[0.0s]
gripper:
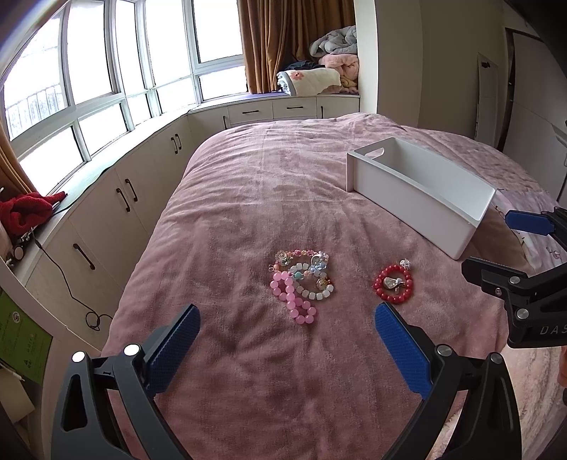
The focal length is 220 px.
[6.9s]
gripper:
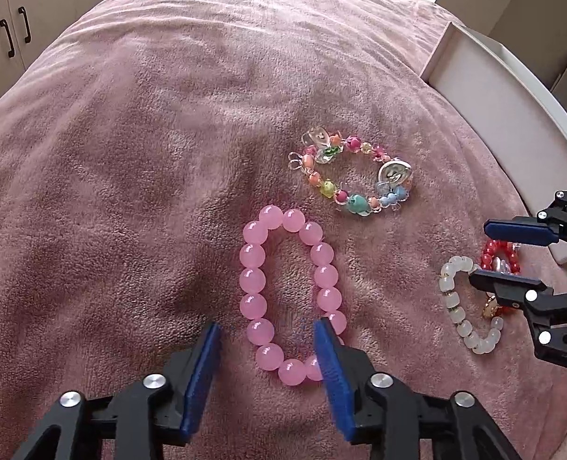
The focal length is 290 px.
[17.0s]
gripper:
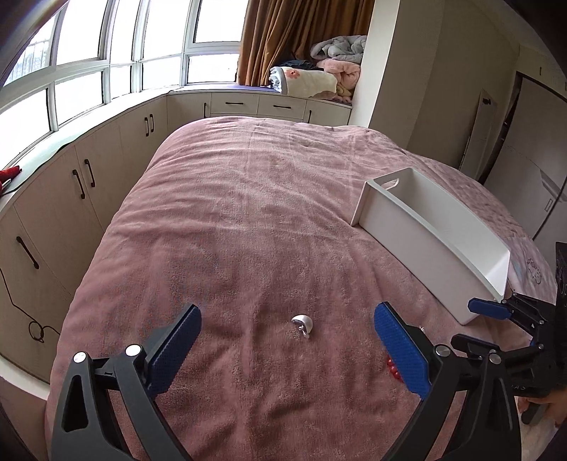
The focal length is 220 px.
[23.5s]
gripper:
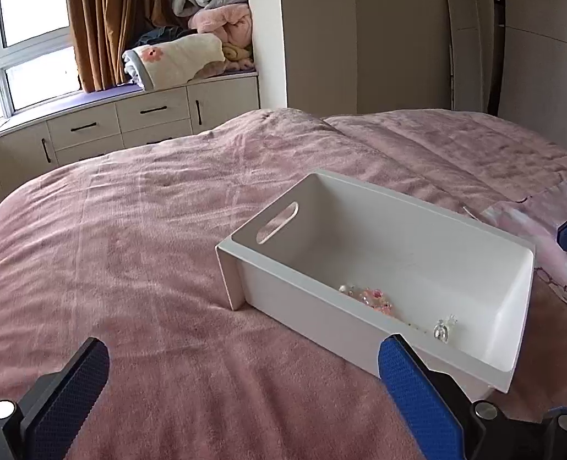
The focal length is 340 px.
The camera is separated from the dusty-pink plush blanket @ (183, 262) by 42.6 centimeters.
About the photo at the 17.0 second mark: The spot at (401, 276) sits 31.3 centimeters from the camera.
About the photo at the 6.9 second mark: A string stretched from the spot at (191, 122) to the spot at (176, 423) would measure 15.0 centimeters.
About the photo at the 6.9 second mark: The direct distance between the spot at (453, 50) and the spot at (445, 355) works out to 31.9 centimeters.
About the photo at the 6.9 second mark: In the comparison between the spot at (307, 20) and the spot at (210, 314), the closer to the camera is the spot at (210, 314).
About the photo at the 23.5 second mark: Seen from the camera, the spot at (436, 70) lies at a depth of 177.1 centimeters.
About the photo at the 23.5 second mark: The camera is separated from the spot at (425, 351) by 21.7 centimeters.
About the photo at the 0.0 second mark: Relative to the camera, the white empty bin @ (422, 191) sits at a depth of 29.3 centimeters.
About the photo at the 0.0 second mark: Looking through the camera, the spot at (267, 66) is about 151.9 centimeters away.
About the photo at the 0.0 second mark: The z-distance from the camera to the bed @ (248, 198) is 45.0 centimeters.
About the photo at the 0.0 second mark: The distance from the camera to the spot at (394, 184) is 34.9 centimeters.
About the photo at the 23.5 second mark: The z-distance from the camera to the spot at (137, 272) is 41.1 centimeters.
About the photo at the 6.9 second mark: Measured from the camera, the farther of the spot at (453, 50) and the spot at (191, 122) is the spot at (453, 50).
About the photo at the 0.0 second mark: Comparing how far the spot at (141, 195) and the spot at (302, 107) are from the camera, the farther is the spot at (302, 107).
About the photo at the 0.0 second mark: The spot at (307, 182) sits 48.3 centimeters from the camera.
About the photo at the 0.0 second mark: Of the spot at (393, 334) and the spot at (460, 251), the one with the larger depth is the spot at (460, 251).
